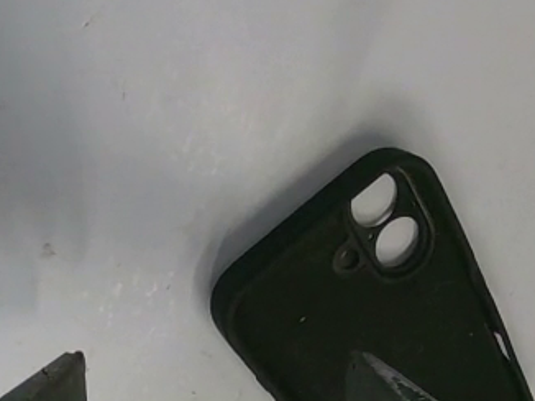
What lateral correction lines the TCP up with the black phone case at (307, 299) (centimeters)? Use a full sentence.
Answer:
Measured sideways from the fingers, the position of the black phone case at (307, 299) is 2.8 cm right.
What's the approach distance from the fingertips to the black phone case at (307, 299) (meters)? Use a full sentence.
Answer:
The gripper's remaining advance to be level with the black phone case at (307, 299) is 0.033 m.
